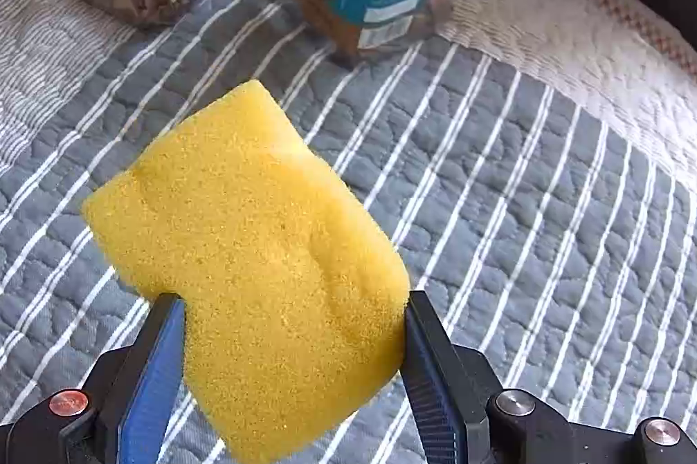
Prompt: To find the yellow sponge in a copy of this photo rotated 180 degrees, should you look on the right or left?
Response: right

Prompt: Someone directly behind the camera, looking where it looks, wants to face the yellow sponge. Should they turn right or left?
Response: left

